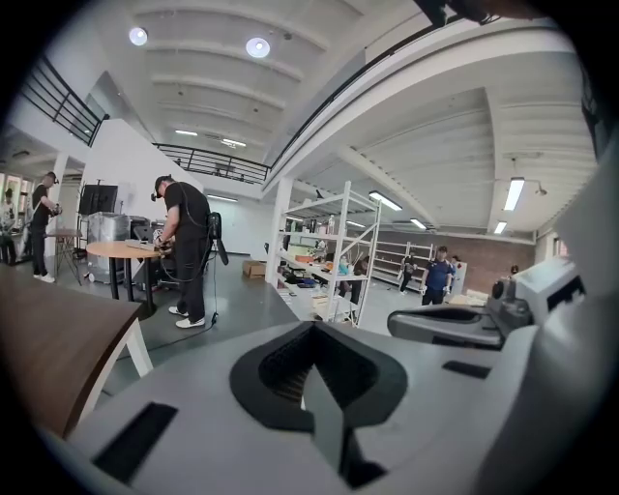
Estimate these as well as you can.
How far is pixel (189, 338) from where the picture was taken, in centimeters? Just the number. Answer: 99.9
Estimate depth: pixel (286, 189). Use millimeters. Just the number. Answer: 2891
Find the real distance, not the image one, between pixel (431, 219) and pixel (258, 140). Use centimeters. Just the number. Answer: 744.8
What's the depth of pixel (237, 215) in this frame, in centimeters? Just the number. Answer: 504.0
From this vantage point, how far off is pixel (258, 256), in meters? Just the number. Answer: 5.629
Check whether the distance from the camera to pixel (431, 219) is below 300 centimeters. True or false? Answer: false
